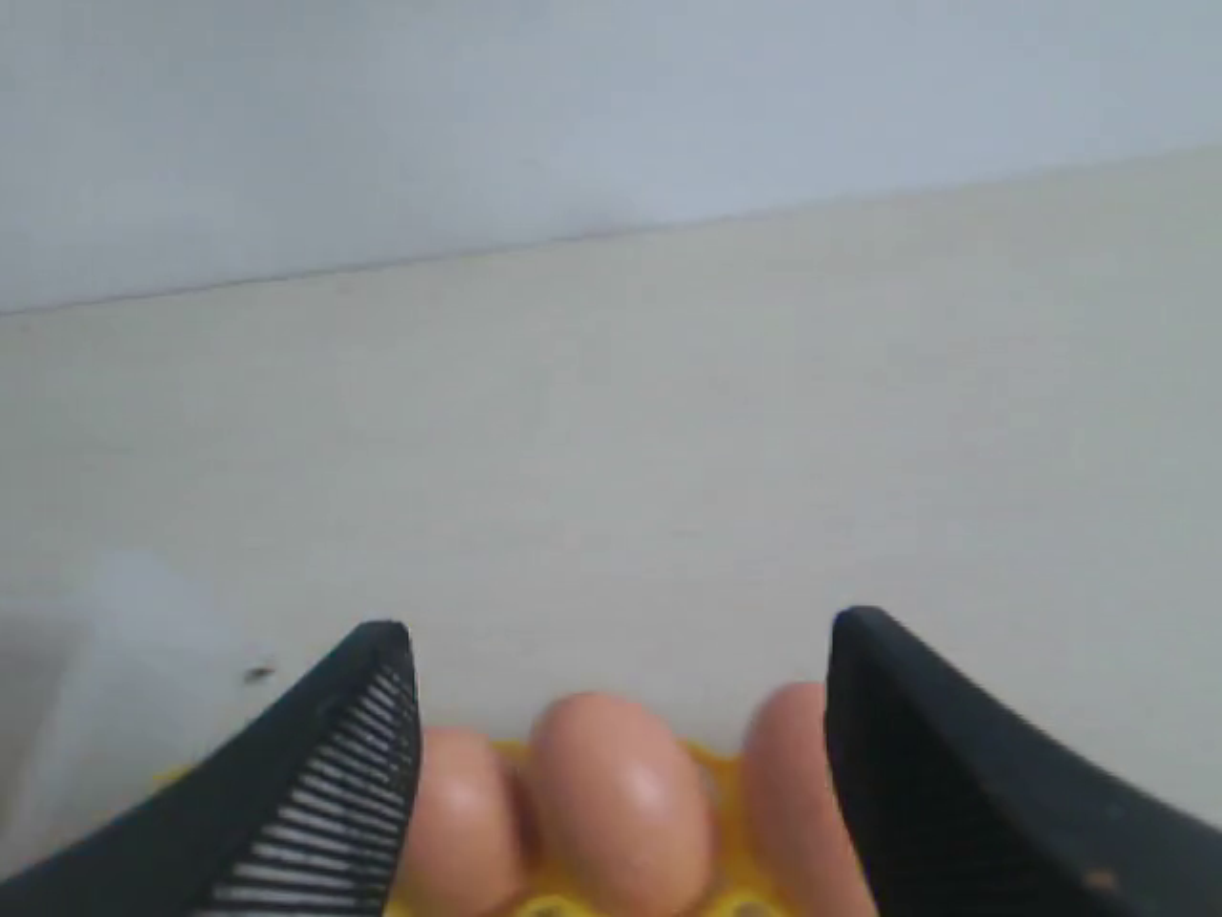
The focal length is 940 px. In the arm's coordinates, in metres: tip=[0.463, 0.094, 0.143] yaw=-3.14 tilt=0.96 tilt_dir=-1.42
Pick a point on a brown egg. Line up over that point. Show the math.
Brown egg: at (617, 788)
Where the gripper would land: (701, 850)
Error right in the image ~ -0.017 m
Error up in the image ~ 0.012 m
Image right, in the arm's axes = (cos(yaw), sin(yaw)) = (cos(-3.14), sin(-3.14)) = (-1.000, -0.002)
Image up, in the arm's axes = (-sin(yaw), cos(yaw)) = (0.002, -1.000)
Move = error right * image right + error up * image up = -0.017 * (-1.000, -0.002) + 0.012 * (0.002, -1.000) = (0.017, -0.012) m
Goal = tip + move = (0.463, 0.094) + (0.017, -0.012) = (0.480, 0.082) m
Distance to move = sqrt(0.017**2 + (-0.012)**2) = 0.021 m
Lined up to begin with (within 0.02 m)? 0.021 >= 0.02, so no
